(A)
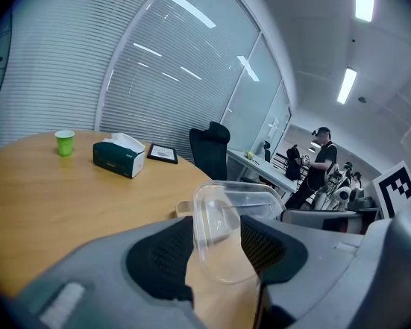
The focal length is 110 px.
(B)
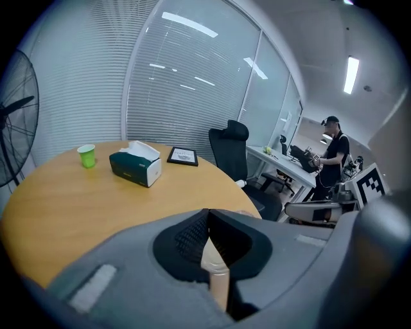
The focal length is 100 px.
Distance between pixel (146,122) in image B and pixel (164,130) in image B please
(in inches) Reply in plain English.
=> Best guess: 6.1 inches.
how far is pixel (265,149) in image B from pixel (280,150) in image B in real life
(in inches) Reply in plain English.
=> That's roughly 60.9 inches.
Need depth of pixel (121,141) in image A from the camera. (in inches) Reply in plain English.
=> Somewhere near 13.1 inches.
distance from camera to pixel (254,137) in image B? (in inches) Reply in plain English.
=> Around 53.6 inches.
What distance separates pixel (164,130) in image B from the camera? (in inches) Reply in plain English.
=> 28.8 inches from the camera.
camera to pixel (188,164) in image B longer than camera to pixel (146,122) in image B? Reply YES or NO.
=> NO
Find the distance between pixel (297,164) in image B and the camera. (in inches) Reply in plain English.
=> Maybe 45.9 inches.
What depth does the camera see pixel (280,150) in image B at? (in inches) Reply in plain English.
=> Roughly 87.4 inches from the viewpoint.
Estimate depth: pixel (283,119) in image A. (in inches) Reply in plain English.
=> Roughly 98.7 inches.
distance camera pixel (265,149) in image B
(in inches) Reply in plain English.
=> Looks like 47.4 inches.
